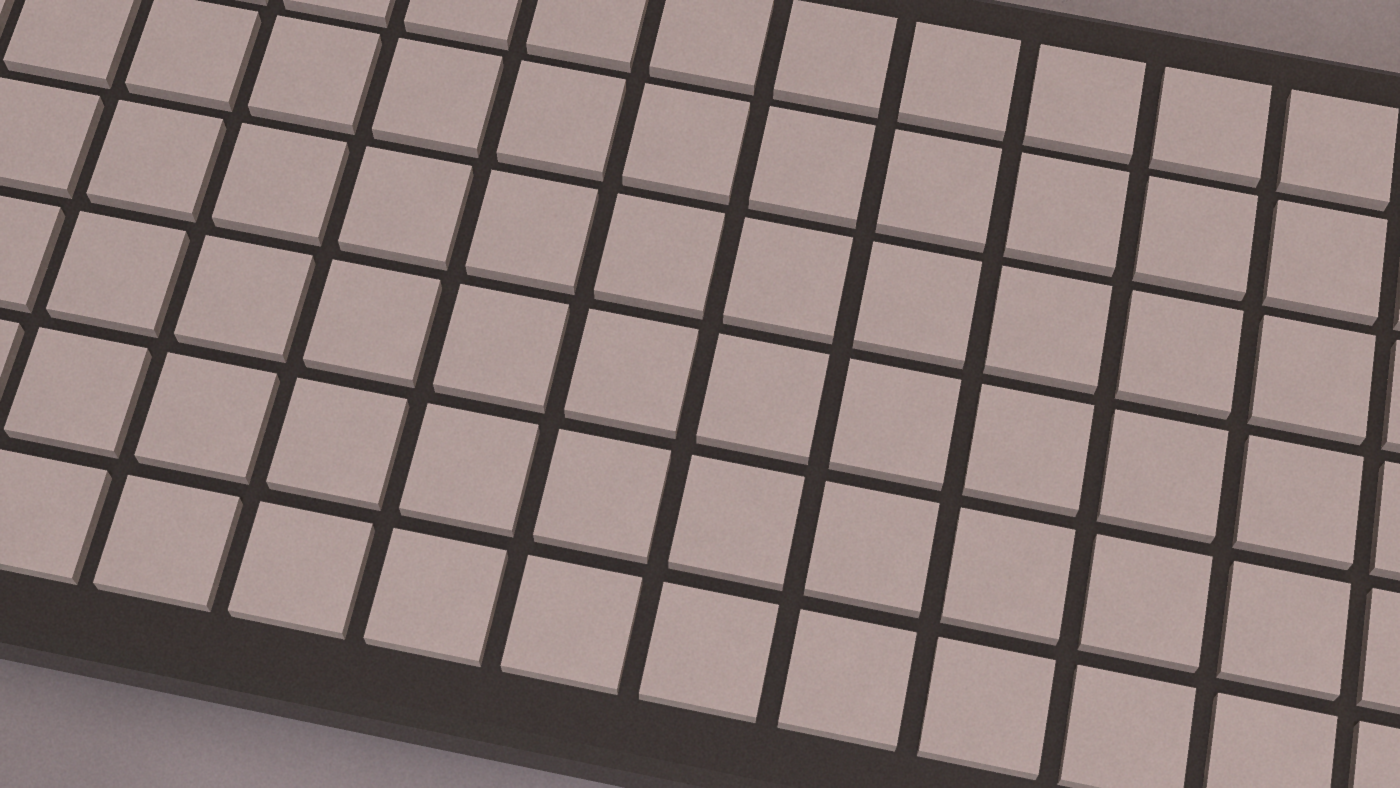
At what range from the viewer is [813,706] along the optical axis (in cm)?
30.6

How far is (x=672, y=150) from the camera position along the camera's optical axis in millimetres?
339

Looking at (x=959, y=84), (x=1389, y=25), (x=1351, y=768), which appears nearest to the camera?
(x=1351, y=768)

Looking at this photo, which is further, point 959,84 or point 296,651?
point 959,84

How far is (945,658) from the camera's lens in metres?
0.31

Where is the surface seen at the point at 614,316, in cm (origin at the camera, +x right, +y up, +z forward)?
(-1.2, 1.1, 32.8)

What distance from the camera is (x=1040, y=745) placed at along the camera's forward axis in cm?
30.5

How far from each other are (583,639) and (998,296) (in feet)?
0.26

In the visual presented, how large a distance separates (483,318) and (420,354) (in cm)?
1.0

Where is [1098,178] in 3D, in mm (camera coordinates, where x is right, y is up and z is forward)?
(59, 32, 338)

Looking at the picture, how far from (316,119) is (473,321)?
41mm

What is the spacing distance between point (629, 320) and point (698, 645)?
49 mm

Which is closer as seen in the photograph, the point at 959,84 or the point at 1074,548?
the point at 1074,548

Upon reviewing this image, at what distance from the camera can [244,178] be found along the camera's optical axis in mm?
337

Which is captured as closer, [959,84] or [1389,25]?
[959,84]

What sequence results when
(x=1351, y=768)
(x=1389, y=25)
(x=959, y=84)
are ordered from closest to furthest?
(x=1351, y=768), (x=959, y=84), (x=1389, y=25)

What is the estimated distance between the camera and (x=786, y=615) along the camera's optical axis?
315mm

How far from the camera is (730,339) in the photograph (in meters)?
0.33

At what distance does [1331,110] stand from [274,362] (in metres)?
0.16

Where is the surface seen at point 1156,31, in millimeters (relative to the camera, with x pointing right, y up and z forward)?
(70, 56, 352)

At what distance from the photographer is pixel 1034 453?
1.053 ft

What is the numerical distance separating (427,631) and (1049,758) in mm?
85

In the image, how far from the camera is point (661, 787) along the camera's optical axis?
0.31 meters
